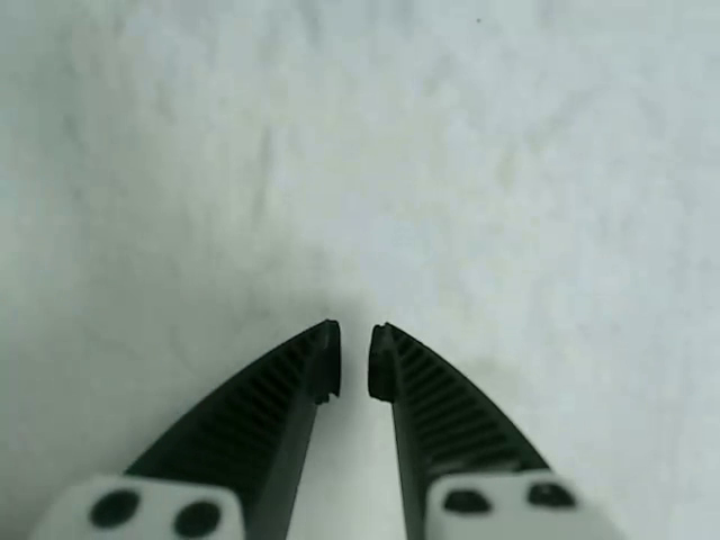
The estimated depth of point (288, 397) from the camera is 10.4 centimetres.
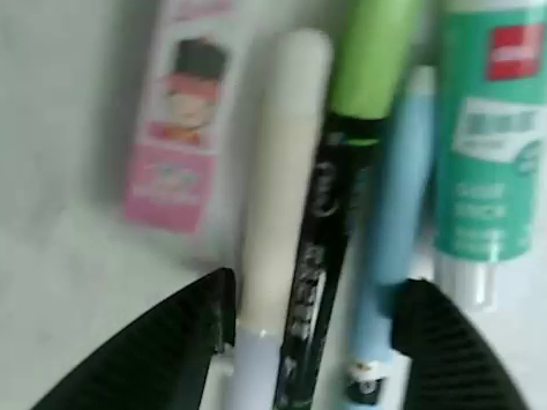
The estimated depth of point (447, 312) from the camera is 10.4 centimetres.
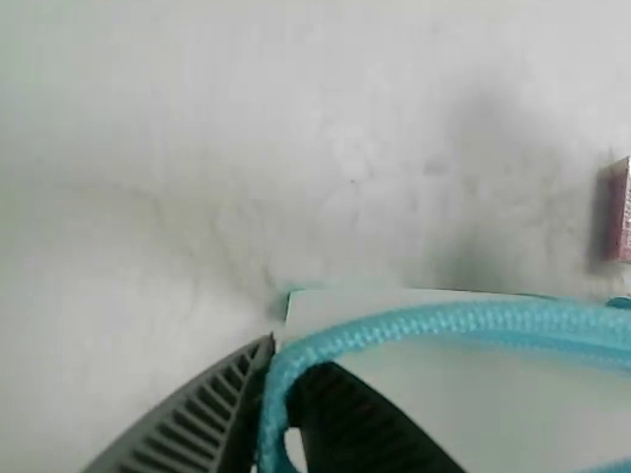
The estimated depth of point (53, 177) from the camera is 29.7 centimetres.
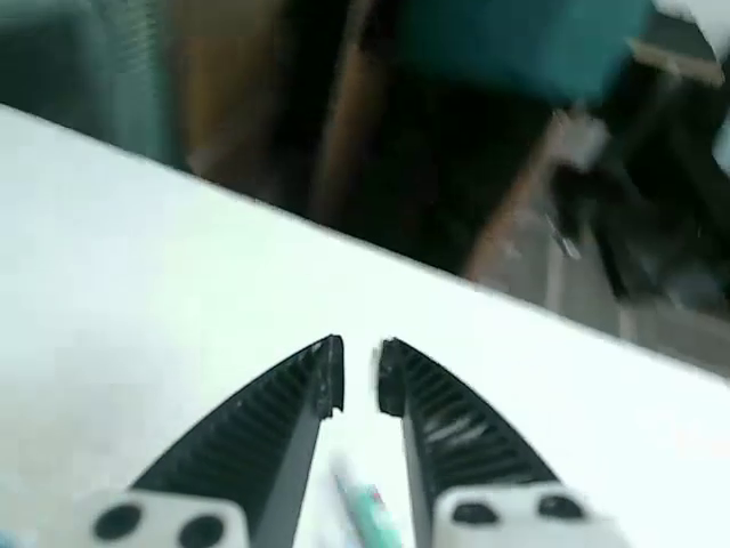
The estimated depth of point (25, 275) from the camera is 38.9 centimetres.
